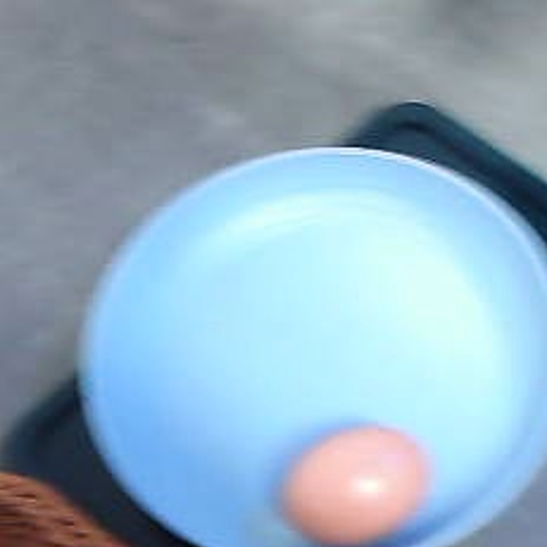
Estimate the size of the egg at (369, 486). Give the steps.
Actual span ≈ 5.7 cm
Endpoints: (284, 486), (426, 486)
Span in the image = 426 - 284 = 142 px
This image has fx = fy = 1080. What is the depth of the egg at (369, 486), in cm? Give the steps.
Distance = focal length × actual span / span in the image = 1080 × 5.7 / 142 = 43.4 cm
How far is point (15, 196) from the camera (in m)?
0.534
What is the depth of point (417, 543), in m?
0.425
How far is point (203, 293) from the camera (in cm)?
49.0
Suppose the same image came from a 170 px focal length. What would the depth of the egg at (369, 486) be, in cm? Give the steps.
Distance = focal length × actual span / span in the image = 170 × 5.7 / 142 = 6.8 cm
